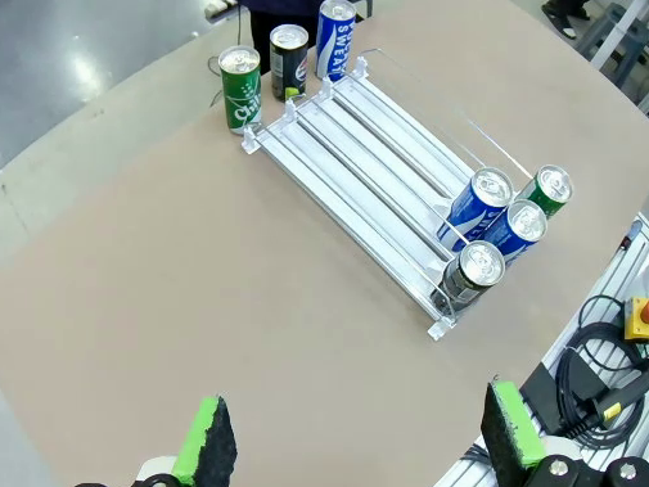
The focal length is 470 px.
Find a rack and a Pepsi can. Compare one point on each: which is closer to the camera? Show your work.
Rack: at (366, 161), depth ≈ 65.2 cm
Pepsi can: at (521, 225), depth ≈ 48.2 cm
Compare the depths: 48.2 < 65.2
Answer: Pepsi can
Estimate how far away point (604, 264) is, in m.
0.645
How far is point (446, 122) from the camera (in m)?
0.700
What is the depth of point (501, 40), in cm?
79.7
